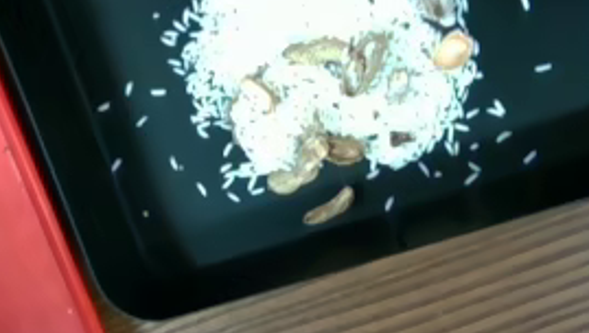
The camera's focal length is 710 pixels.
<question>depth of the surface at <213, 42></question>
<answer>0.314 m</answer>
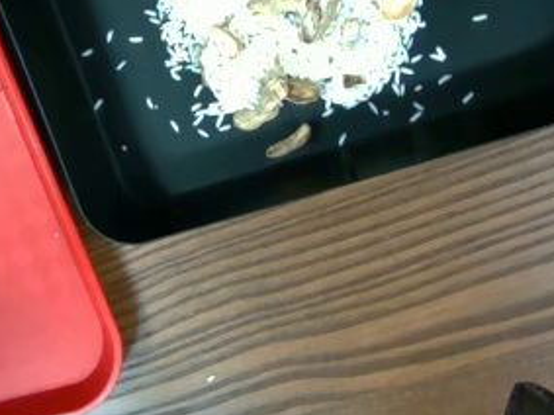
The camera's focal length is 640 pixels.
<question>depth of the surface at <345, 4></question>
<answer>0.297 m</answer>
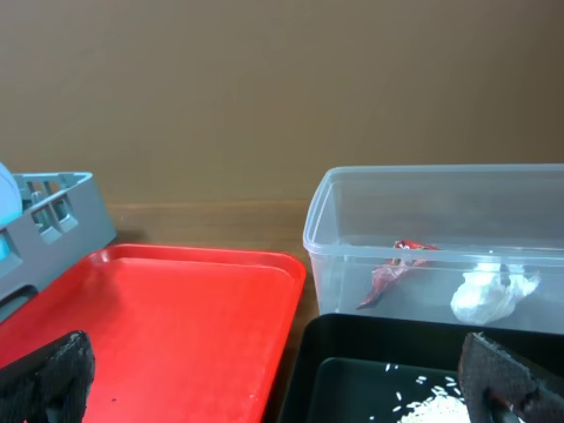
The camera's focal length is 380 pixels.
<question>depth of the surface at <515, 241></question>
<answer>0.427 m</answer>
